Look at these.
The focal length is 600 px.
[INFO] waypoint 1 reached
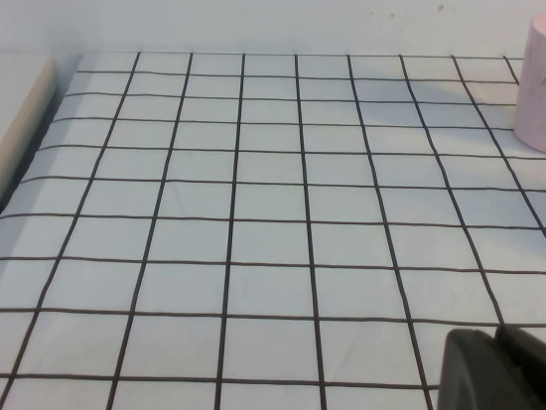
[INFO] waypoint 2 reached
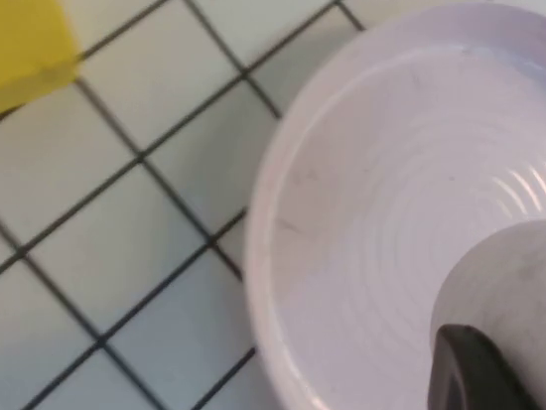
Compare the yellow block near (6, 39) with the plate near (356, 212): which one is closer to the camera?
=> The yellow block is nearer.
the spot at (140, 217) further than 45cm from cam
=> No
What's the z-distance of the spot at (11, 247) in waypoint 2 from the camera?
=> It's about 23.0cm away.
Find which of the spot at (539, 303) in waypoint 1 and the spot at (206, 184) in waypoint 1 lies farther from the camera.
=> The more distant is the spot at (206, 184) in waypoint 1.
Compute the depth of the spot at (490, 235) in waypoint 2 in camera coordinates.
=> Approximately 27.7cm.
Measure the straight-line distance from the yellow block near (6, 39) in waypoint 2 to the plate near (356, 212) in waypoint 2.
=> My estimate is 15.1cm.
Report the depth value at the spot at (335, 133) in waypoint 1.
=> It's 48.7cm away.
